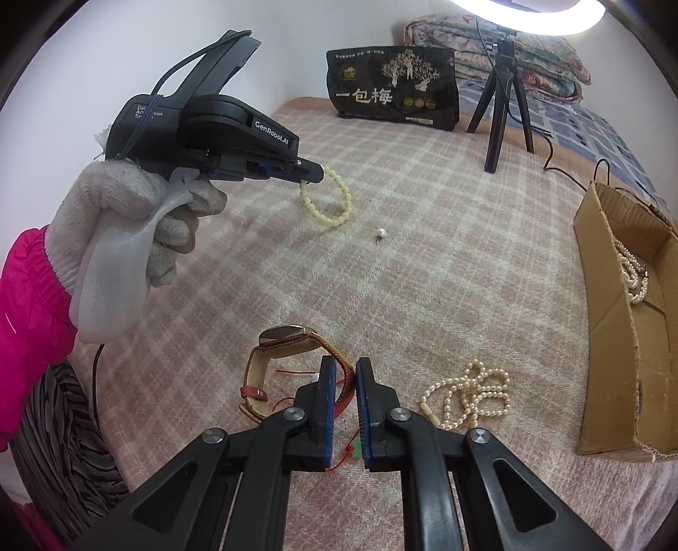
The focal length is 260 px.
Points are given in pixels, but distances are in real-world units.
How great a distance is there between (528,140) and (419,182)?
0.774 ft

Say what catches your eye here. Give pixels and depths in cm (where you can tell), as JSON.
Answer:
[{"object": "single pearl stud", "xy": [380, 232], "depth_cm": 22.9}, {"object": "black snack bag", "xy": [394, 89], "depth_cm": 33.1}, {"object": "open cardboard box", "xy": [610, 339]}, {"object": "gold-cased wristwatch", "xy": [293, 369], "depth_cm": 17.9}, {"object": "tripod", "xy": [504, 98], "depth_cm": 21.2}, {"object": "bracelet", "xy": [329, 199]}]

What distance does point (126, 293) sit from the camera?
113 millimetres

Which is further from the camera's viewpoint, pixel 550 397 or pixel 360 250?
pixel 360 250

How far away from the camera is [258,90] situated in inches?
17.11

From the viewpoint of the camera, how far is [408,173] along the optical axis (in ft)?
0.923

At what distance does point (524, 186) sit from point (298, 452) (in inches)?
13.82

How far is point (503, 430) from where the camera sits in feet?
0.419

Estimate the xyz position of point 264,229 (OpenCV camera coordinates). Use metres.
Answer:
(-0.082, -0.070, 0.265)

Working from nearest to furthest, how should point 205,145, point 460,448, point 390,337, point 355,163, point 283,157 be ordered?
point 460,448 < point 205,145 < point 283,157 < point 390,337 < point 355,163

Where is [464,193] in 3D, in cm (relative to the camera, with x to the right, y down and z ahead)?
(13.5, -11.1, 24.9)

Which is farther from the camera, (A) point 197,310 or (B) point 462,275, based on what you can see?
(A) point 197,310

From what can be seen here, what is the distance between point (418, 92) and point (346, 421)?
457mm

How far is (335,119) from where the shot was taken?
42.0 cm

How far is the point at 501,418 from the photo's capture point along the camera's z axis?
0.132m

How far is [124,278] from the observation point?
10.9cm

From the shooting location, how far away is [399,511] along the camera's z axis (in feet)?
0.374

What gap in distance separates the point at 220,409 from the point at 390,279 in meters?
0.168
